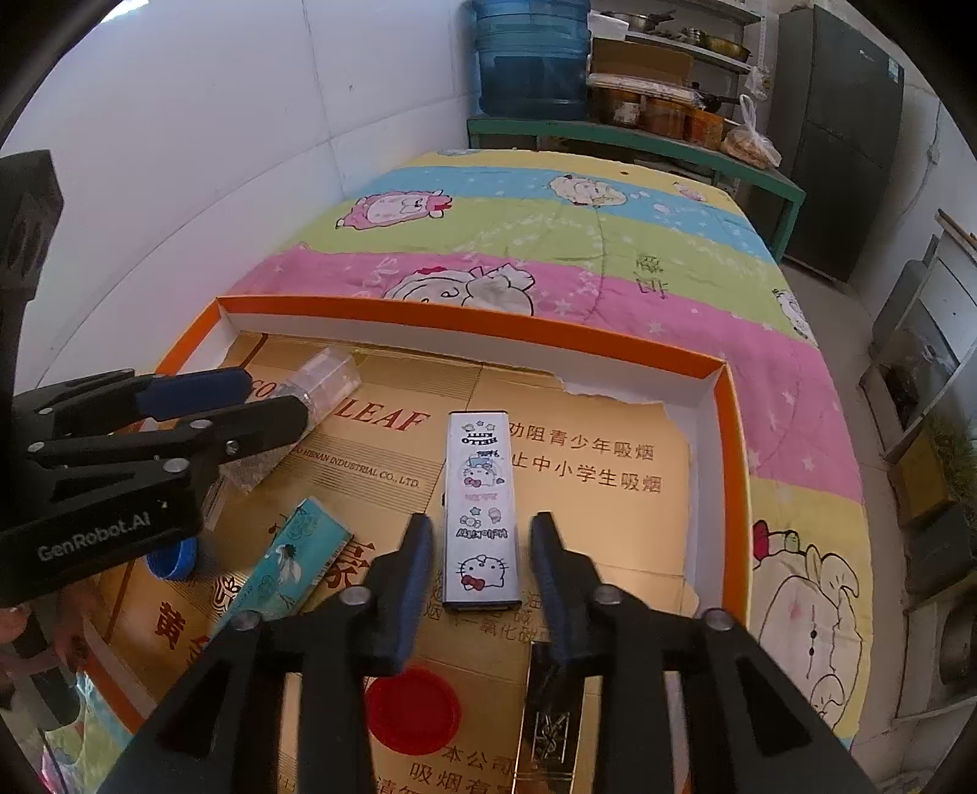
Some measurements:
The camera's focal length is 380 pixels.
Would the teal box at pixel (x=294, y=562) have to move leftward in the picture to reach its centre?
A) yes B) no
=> B
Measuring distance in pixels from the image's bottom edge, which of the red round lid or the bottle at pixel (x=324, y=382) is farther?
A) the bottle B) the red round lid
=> A
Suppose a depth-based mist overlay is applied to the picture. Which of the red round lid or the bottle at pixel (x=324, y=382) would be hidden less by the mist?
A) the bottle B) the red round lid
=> B
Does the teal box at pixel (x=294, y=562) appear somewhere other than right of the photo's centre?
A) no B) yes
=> B
